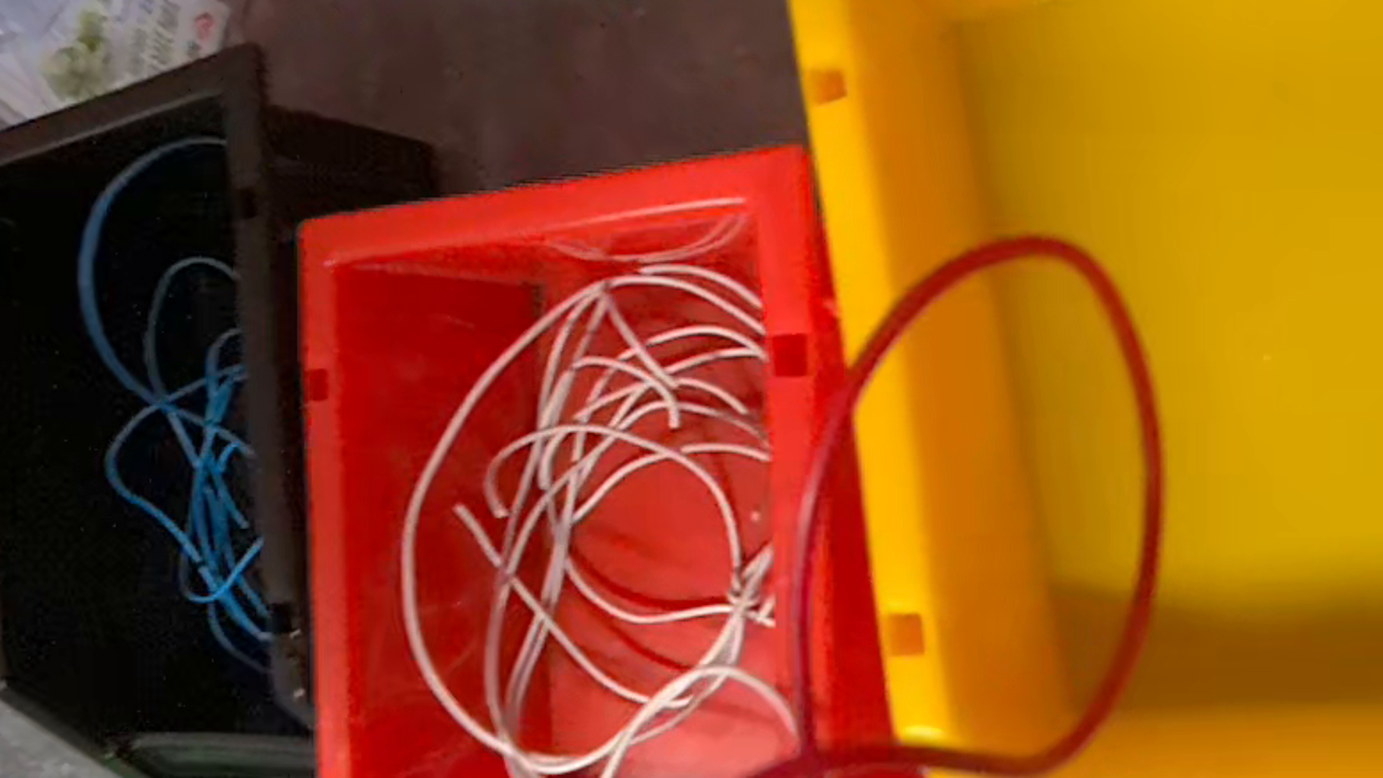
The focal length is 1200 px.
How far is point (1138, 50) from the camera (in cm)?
25.1
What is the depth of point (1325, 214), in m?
0.235
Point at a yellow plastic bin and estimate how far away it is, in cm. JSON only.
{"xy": [1280, 8], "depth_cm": 23.8}
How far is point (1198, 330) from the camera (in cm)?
24.6
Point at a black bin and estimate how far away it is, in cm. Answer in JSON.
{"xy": [166, 696], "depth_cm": 36.8}
